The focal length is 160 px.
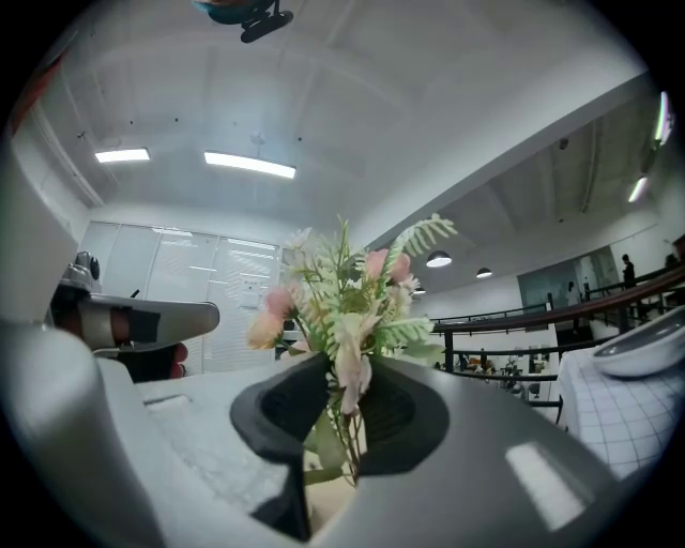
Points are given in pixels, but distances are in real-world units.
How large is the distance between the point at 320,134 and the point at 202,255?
8.936ft

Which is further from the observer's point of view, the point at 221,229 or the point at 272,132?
the point at 221,229

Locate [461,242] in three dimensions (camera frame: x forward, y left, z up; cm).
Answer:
(488.2, -413.8, 109.2)

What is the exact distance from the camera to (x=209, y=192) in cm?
241.0

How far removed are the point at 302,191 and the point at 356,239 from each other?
5.299 ft

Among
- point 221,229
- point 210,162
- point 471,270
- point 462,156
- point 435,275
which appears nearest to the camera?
point 462,156

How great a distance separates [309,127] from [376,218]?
1771 mm

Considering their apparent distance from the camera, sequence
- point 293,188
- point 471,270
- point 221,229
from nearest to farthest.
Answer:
point 221,229
point 293,188
point 471,270

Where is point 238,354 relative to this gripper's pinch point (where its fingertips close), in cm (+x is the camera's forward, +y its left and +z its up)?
(196.9, 162.4, -120.3)

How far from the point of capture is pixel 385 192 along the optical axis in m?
2.091

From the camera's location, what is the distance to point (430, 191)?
4.668ft

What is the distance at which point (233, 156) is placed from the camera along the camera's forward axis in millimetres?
1479

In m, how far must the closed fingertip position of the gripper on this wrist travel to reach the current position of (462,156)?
1.838

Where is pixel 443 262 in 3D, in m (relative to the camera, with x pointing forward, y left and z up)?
(3.075, -2.095, 0.226)

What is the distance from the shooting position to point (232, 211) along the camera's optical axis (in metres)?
2.593

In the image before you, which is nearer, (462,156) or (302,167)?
(462,156)

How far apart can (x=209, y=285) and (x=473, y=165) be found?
3583 mm

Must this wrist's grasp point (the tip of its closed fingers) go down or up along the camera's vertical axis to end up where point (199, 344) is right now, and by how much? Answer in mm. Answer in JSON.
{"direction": "down", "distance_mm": 1011}

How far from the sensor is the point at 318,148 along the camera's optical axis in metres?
2.281

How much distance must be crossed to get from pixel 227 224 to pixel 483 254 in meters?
7.909

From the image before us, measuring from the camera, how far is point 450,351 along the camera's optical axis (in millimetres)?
1157

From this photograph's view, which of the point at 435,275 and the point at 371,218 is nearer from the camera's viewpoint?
the point at 371,218

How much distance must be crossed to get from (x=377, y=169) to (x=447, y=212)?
8.413 feet

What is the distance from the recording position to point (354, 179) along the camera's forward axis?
288.6cm

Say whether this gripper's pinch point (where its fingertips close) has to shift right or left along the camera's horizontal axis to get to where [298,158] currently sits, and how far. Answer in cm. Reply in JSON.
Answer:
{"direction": "left", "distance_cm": 79.5}

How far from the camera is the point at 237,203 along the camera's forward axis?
2.663m

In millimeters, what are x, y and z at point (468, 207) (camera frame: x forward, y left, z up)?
(3377, -3197, 1710)
